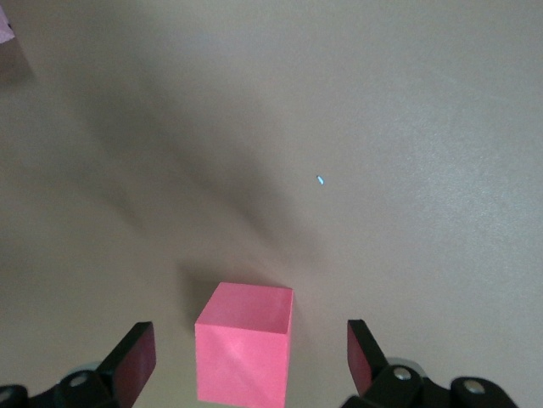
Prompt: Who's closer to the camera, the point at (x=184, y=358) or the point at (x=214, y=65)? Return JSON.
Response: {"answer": "point at (x=214, y=65)"}

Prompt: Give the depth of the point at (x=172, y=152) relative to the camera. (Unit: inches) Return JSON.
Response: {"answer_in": 9.5}

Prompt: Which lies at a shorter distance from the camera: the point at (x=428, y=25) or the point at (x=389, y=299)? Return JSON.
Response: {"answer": "point at (x=428, y=25)"}

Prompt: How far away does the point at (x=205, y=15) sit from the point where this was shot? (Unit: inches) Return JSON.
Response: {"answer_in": 8.6}

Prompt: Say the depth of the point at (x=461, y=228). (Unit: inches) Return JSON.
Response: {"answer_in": 8.9}

